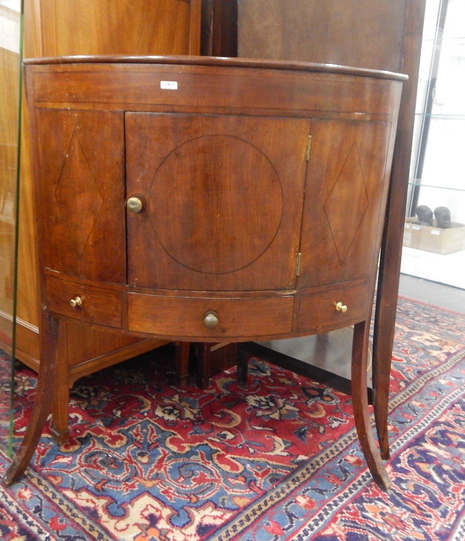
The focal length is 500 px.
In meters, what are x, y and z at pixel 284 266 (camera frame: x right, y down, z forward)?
(0.11, -0.01, 1.03)

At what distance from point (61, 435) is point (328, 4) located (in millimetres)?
1417

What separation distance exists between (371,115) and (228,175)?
13.1 inches

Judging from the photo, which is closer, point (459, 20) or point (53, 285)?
point (53, 285)

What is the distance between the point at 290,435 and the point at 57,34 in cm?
128

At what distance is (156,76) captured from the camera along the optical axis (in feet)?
2.98

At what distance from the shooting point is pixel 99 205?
3.32 feet

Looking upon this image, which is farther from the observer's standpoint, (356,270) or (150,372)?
(150,372)

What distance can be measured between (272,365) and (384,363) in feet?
2.20

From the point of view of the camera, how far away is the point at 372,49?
1.27 metres

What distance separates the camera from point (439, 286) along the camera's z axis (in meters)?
3.06

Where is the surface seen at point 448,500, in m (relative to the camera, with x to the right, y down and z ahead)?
(0.55, 0.59, 1.29)

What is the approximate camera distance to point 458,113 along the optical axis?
302cm

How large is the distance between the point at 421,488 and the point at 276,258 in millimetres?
790

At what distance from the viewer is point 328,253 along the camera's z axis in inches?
41.9

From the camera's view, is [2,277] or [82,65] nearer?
[82,65]

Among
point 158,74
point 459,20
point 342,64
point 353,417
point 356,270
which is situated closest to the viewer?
point 158,74

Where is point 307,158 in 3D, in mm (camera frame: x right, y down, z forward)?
(145, -216, 977)

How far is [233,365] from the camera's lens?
1961 mm

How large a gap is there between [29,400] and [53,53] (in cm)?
103

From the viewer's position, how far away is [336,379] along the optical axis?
147 cm

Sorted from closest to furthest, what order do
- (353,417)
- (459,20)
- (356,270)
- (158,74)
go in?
(158,74) → (356,270) → (353,417) → (459,20)

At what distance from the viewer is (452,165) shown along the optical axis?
315 centimetres
